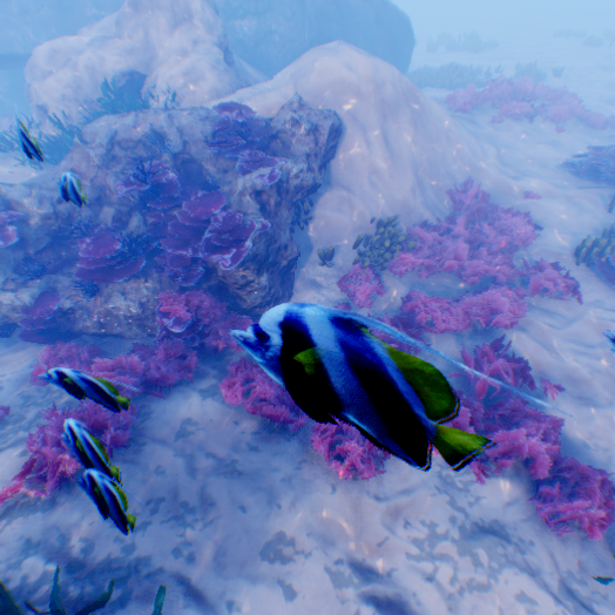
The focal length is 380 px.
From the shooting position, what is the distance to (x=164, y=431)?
18.6ft

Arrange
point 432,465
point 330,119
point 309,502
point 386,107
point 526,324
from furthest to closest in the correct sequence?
point 386,107, point 330,119, point 526,324, point 432,465, point 309,502

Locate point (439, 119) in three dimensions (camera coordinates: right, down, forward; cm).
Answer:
(401, -572, 1146)

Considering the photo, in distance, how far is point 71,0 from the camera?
680 inches

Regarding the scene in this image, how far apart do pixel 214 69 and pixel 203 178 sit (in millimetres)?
4757

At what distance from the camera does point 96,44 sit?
41.9ft

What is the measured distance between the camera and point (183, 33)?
1235cm

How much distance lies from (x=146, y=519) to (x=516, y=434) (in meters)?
5.15

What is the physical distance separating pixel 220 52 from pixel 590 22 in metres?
47.7

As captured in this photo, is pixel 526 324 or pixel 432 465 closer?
pixel 432 465

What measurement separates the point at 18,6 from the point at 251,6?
11.1m

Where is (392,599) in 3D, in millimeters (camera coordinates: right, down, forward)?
(967, 3312, 4278)

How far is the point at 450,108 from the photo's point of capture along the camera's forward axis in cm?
1540

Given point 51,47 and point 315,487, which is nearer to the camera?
point 315,487

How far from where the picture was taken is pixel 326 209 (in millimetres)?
9976

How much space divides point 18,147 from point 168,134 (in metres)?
7.32

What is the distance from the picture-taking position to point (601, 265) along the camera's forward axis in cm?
928

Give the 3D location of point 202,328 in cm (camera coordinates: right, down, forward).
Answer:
(-213, 42, 760)

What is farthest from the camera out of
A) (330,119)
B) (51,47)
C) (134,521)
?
(51,47)

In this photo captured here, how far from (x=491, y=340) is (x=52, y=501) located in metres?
7.92

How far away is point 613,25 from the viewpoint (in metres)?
37.1

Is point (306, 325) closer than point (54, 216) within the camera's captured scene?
Yes

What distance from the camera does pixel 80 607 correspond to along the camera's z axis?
12.7 feet
